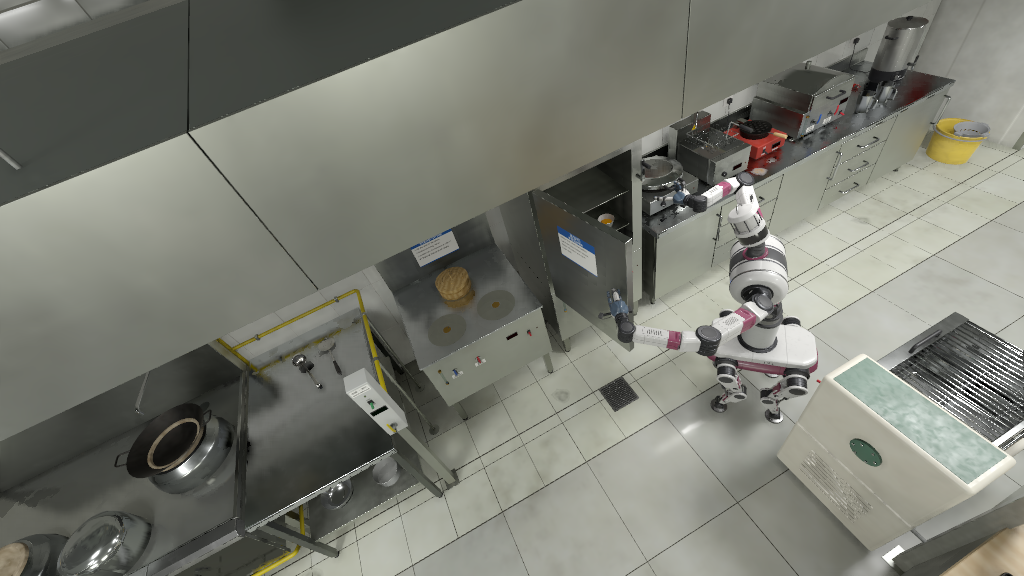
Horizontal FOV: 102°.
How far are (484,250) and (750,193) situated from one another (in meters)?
1.685

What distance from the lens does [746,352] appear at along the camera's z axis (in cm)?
228.2

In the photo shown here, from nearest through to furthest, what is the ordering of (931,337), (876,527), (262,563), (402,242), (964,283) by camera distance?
1. (402,242)
2. (931,337)
3. (876,527)
4. (262,563)
5. (964,283)

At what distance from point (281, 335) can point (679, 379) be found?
2.732 m

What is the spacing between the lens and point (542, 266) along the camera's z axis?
99.82 inches

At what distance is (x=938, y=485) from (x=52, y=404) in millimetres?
2623

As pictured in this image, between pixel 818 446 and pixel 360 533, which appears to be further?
pixel 360 533

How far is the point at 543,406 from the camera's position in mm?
2942

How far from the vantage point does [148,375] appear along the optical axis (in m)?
2.305

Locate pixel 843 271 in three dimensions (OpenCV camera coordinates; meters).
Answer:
(2.512, -0.125, 3.135)

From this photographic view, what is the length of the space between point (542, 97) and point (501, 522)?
241.6 cm

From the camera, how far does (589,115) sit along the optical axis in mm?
1023

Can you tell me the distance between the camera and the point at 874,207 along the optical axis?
348.7 cm

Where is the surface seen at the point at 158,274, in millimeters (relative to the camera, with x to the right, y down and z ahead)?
(-705, -27, 826)

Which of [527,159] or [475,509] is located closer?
[527,159]

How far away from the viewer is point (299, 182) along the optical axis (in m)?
0.833

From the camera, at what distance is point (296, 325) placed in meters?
2.804

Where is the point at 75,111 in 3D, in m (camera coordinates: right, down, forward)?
(-0.885, -0.358, 0.839)

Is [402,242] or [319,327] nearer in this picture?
[402,242]

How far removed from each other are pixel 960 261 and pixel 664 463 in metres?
2.658

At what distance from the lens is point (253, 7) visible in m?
1.036

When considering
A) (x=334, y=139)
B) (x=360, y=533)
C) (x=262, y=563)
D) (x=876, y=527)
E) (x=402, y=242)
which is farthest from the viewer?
(x=360, y=533)

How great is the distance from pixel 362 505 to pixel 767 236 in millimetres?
2606
